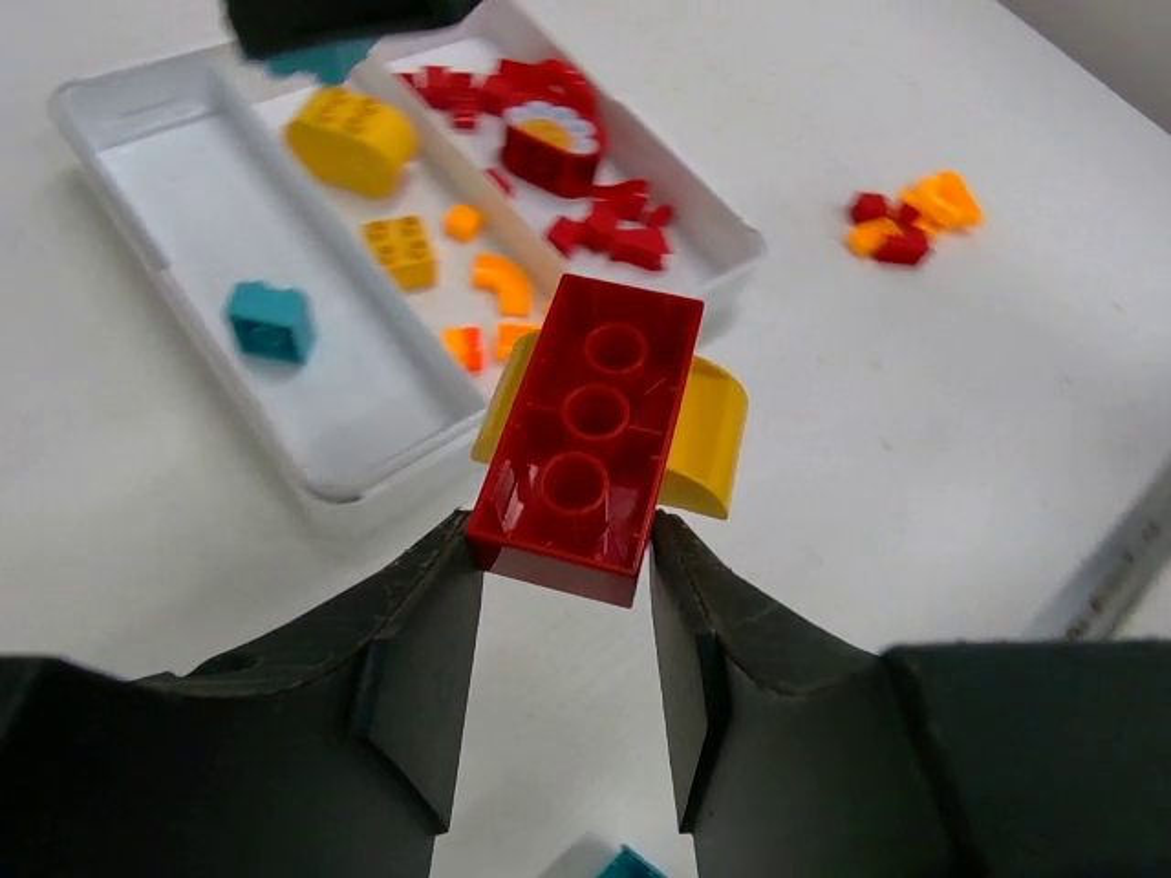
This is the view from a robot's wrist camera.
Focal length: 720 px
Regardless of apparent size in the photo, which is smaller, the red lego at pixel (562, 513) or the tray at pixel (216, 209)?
the red lego
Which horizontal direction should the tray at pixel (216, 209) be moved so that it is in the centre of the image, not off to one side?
right
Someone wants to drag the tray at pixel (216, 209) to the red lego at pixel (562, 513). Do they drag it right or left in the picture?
right
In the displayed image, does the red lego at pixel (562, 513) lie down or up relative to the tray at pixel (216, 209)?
down
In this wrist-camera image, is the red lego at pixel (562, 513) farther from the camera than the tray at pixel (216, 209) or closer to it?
closer
